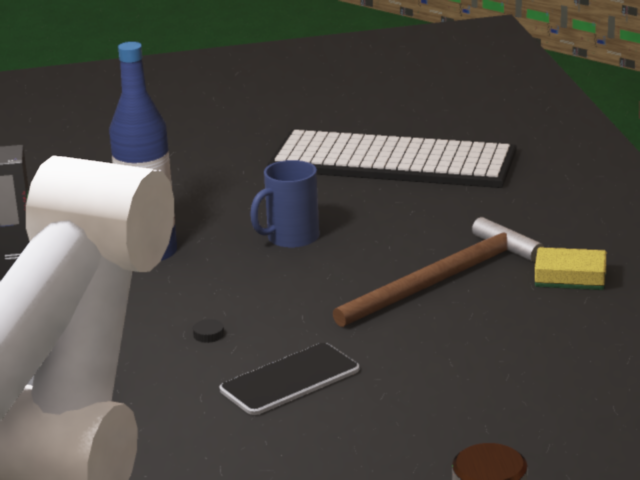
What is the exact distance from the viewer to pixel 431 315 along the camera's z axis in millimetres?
2160

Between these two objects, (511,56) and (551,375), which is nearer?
(551,375)

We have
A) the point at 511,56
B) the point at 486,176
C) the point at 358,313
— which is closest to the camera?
the point at 358,313

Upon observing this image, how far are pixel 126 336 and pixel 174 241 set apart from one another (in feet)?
0.753

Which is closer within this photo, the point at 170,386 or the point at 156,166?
the point at 170,386

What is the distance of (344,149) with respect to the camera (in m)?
2.586

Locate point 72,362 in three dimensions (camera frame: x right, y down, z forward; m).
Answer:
(-0.240, 0.119, 1.648)

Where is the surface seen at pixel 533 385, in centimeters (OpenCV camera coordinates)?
(25.2, 17.2, 200.3)

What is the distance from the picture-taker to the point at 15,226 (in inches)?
83.29

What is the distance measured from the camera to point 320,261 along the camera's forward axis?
2.303 m

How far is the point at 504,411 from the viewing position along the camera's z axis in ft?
6.419

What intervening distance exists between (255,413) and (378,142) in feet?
2.444

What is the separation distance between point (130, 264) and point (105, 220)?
0.168 feet

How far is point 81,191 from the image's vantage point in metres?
1.646

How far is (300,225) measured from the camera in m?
2.330

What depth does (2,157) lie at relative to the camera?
6.863 ft

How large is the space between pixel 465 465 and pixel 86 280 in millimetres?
414

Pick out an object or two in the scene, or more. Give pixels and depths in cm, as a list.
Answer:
- hammer (441, 270): 222.3 cm
- cap (208, 331): 212.4 cm
